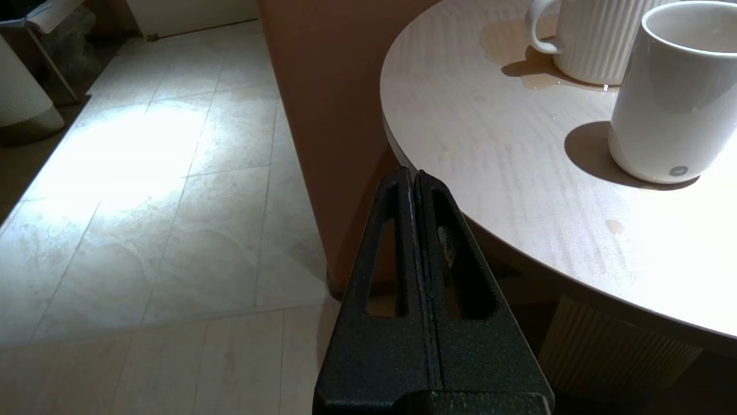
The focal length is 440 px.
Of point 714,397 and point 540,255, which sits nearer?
point 540,255

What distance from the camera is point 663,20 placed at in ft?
0.974

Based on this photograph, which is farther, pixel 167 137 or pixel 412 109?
pixel 167 137

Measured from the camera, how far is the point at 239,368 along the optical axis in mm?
1077

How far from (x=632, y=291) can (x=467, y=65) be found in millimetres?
304

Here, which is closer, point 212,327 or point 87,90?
point 212,327

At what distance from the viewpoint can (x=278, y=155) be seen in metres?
1.638

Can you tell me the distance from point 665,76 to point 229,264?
1.217 metres

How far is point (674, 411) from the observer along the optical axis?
888mm

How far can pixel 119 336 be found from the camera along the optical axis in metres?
1.178

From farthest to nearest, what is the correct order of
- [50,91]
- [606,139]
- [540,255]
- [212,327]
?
[50,91] > [212,327] > [606,139] > [540,255]

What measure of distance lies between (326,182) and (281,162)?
2.382 feet

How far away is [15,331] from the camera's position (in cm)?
123.1

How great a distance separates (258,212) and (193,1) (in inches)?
64.39

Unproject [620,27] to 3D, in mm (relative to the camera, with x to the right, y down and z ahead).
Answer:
(216, -155, 375)

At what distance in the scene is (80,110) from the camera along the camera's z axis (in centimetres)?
200.4

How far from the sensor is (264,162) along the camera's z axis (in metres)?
1.612

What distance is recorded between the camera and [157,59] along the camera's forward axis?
2.279m

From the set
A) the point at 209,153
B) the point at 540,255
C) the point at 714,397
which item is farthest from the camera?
the point at 209,153

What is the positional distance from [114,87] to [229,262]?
1.357 m

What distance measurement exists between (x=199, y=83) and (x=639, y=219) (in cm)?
210.3

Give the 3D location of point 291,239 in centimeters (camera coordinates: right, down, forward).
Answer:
(-23.6, 9.8, 134.7)

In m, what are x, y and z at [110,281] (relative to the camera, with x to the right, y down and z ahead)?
(-0.766, 0.219, 1.307)
